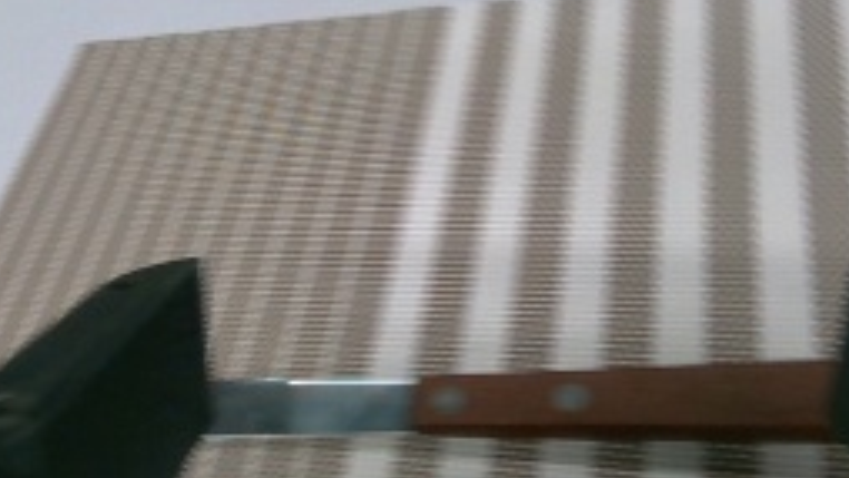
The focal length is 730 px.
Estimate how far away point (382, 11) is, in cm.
24.7
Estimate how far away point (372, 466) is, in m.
0.170
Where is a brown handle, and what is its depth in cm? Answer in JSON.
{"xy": [730, 399], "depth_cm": 15.5}
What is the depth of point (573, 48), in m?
0.218
